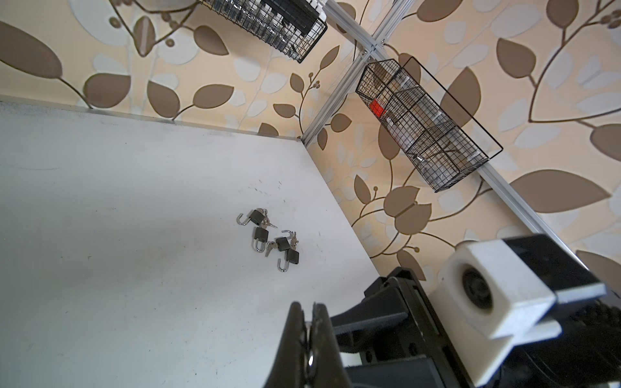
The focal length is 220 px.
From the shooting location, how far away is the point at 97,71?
444mm

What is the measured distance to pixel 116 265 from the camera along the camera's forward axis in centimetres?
34.6

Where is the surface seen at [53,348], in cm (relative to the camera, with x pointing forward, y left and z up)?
(26.7, 31.8, -17.9)

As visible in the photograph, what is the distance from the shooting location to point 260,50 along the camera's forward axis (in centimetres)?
57.8

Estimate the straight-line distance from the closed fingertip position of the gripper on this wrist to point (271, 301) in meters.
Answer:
0.407

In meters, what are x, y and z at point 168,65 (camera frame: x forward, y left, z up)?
(0.499, 0.328, 0.277)

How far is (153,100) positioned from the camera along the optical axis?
1.771 ft

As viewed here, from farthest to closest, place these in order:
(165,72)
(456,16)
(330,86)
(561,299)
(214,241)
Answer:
1. (330,86)
2. (456,16)
3. (165,72)
4. (214,241)
5. (561,299)

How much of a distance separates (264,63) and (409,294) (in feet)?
2.121

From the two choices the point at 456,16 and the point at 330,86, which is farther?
the point at 330,86

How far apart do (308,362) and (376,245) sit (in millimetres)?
783

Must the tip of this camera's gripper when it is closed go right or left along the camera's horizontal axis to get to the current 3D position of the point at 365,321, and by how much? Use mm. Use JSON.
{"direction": "right", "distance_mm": 37}

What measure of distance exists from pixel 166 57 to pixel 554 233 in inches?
37.49

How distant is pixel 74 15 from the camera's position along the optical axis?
371 mm

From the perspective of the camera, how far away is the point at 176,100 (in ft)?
1.863

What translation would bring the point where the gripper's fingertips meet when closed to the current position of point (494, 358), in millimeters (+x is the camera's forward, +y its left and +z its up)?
(18, -97, -29)

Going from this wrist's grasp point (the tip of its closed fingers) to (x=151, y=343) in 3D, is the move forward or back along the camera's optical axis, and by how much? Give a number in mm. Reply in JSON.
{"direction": "forward", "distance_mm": 225}

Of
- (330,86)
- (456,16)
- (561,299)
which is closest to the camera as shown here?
(561,299)

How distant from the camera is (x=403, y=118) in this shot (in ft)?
2.084

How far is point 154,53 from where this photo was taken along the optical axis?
46.7cm

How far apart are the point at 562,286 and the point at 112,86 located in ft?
2.340

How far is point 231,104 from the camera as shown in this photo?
66.1 centimetres

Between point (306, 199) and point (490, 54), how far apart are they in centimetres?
61.2

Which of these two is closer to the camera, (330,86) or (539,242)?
(539,242)

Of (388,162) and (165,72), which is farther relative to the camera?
(388,162)

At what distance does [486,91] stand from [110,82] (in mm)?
894

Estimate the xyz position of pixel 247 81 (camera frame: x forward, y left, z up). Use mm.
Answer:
(631, 182, 306)
